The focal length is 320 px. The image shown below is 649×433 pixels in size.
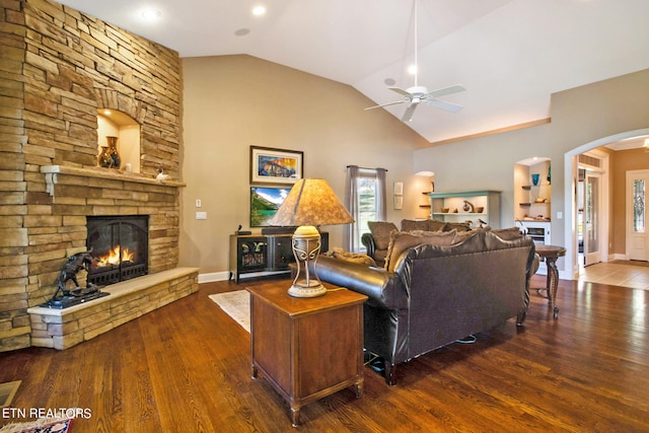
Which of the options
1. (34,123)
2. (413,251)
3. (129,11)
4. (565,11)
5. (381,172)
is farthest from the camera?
(381,172)

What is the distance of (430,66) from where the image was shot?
20.1 ft

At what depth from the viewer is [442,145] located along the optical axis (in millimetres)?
8039

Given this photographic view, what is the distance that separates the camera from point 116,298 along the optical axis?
339 cm

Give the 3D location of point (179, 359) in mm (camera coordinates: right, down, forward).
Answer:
(-1214, 1201, 2678)

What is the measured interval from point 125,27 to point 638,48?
7139 mm

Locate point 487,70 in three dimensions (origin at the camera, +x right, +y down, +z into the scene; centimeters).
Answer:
(300, -269, 588)

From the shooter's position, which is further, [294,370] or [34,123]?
[34,123]

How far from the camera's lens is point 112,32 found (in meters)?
3.83

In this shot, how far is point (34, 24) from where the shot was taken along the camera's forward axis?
300cm

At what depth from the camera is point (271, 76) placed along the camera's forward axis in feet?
20.3

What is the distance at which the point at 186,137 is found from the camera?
527 centimetres

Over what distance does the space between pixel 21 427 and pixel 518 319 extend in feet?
13.5

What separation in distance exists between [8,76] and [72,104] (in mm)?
530

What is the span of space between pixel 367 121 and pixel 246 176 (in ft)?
11.4

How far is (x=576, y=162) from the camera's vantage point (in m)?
6.02

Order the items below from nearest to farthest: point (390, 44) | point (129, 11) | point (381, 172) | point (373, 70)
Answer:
point (129, 11), point (390, 44), point (373, 70), point (381, 172)

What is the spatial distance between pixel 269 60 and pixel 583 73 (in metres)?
5.50

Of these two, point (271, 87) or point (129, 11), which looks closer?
point (129, 11)

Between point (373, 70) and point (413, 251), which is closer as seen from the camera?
point (413, 251)

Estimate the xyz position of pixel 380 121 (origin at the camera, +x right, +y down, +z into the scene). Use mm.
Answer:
(1415, -2397, 8016)

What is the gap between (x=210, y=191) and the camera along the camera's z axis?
18.2 ft

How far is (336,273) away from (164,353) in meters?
1.68
